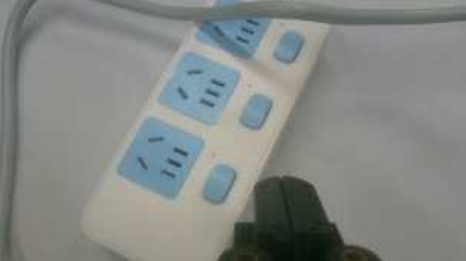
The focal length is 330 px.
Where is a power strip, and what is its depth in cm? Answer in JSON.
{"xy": [167, 202], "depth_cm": 16.0}
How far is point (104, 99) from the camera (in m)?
0.204
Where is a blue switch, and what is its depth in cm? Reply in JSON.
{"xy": [222, 177], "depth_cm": 16.2}
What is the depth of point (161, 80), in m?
0.177
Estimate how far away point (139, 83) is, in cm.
20.7
